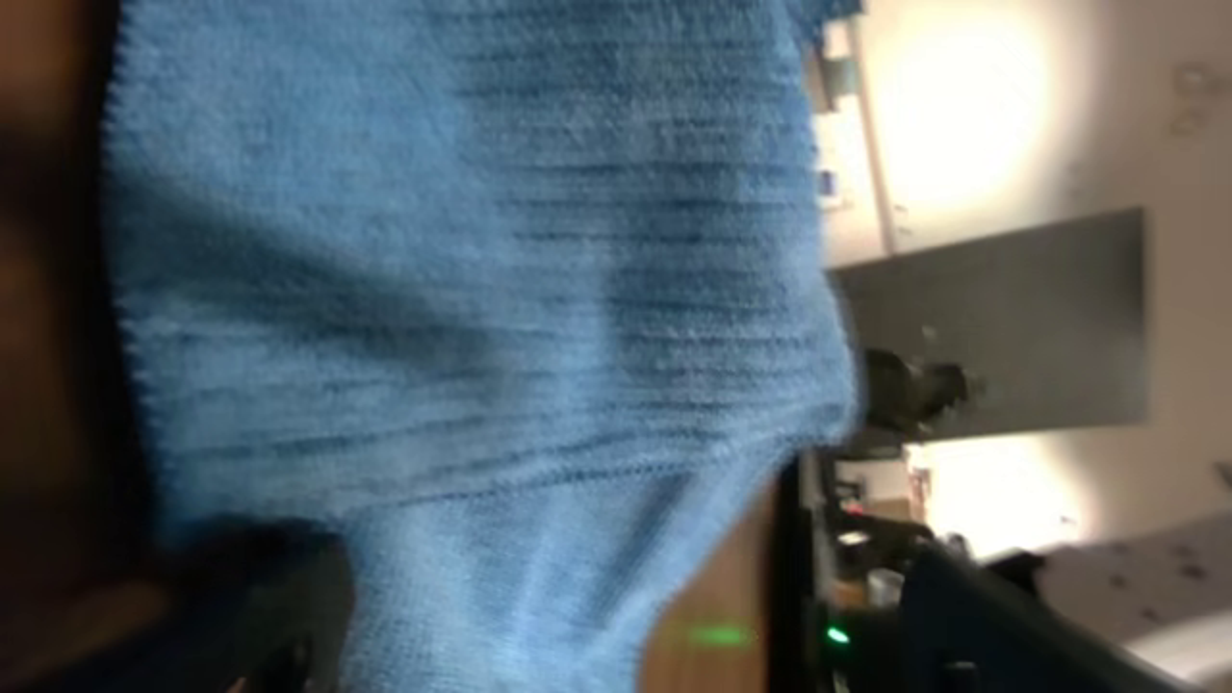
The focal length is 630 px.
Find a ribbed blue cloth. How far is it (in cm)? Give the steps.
Position in the image: (489, 357)
Endpoints: (128, 346), (846, 346)
Span in pixels = 846 − 128 = 718 px
Actual span ≈ 13.5 cm
Depth = focal length × actual span / span in pixels = 630 × 13.5 / 718 = 11.8 cm
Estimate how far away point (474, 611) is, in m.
0.127
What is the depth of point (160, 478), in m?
0.079
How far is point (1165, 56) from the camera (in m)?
3.315
